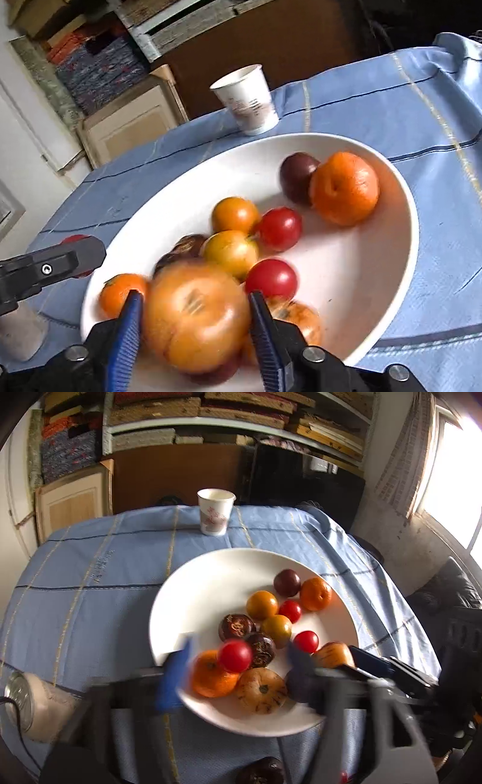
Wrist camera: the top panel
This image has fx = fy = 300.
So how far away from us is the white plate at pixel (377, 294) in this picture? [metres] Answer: around 0.135 m
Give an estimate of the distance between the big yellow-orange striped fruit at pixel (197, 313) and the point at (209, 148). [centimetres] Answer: around 37.3 cm
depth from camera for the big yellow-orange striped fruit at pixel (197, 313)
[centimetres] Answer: around 9.7 cm
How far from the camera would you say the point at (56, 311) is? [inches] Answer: around 11.2 in
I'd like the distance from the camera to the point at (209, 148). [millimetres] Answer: around 450 mm
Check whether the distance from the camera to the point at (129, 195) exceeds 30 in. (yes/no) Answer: no
